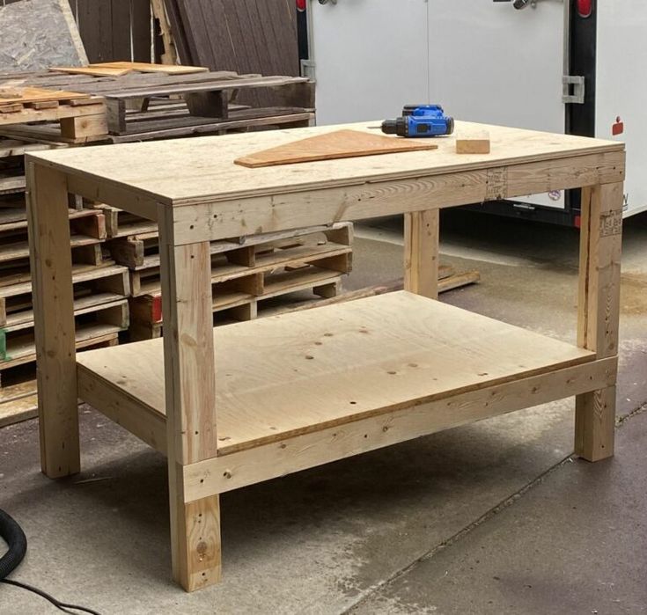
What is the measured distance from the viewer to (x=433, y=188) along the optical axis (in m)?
3.46

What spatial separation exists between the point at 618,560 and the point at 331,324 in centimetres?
145

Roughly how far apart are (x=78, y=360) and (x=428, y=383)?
1205 millimetres

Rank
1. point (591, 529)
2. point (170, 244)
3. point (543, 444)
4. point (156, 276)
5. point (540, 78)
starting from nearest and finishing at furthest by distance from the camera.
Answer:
point (170, 244)
point (591, 529)
point (543, 444)
point (156, 276)
point (540, 78)

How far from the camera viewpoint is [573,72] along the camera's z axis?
20.6 feet

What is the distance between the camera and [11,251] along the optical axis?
15.4 feet

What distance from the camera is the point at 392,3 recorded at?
7.05 meters

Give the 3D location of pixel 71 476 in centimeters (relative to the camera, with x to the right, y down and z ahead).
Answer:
(-89, 60, 406)

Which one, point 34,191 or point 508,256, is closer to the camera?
point 34,191

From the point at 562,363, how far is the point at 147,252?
212cm

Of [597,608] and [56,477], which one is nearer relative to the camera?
[597,608]

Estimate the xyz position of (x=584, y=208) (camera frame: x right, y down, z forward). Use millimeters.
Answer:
(884, -333, 3881)

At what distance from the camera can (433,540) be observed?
3.54 metres

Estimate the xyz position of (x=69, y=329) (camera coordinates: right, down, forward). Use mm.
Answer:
(-861, 75, 3898)

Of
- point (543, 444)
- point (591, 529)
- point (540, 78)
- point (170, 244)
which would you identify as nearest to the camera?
point (170, 244)

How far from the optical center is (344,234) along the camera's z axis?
19.1ft

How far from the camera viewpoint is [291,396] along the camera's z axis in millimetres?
3611

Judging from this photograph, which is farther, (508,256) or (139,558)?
(508,256)

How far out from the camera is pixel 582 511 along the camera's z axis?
12.2 ft

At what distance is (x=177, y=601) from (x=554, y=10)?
424cm

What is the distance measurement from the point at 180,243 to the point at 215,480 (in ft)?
2.28

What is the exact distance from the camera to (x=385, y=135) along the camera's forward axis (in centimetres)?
407

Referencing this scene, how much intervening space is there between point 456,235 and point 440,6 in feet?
4.98
